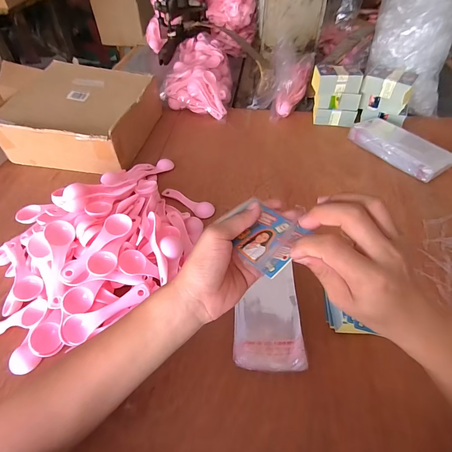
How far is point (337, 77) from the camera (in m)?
0.629
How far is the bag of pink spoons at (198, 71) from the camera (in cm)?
80.6
